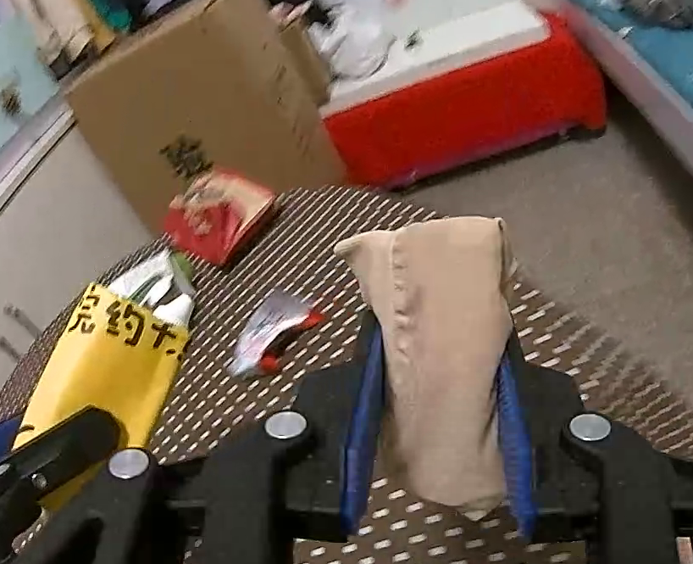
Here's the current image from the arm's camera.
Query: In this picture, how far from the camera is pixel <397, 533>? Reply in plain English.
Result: Close to 9.0 inches.
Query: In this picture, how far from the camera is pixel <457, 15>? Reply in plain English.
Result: Close to 60.5 inches.
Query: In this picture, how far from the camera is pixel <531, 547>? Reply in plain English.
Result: Close to 7.6 inches.
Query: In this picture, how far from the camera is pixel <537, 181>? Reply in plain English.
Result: Close to 56.2 inches.
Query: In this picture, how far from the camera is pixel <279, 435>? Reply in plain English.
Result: Close to 3.3 inches.
